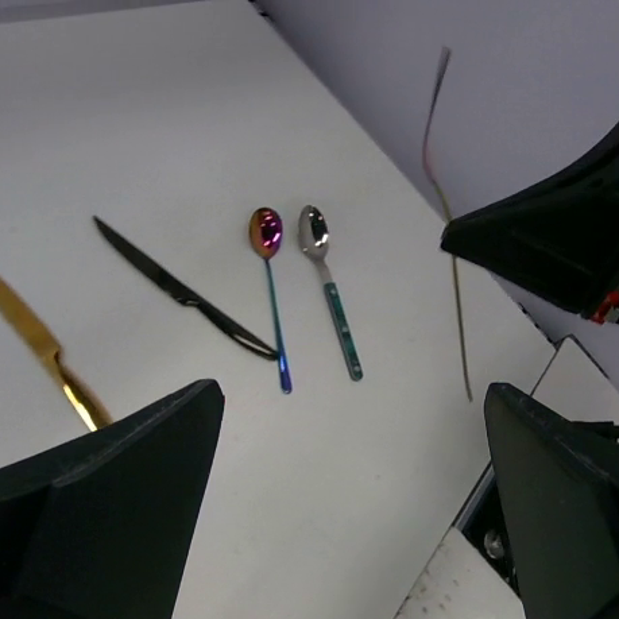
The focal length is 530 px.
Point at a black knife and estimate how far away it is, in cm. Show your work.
Pixel: (178, 290)
Edges: (98, 230), (272, 360)
Apparent span = √((272 - 98)² + (360 - 230)²) = 217 px
Real span ≈ 20.1 cm
Distance = focal length · real span / apparent span = 530 · 20.1 / 217 = 49.1 cm
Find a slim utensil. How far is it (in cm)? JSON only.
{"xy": [313, 225], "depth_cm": 59.7}
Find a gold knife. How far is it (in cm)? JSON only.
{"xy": [14, 309], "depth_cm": 42.0}
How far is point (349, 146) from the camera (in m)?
0.737
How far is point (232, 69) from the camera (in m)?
0.682
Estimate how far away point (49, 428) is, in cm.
39.8
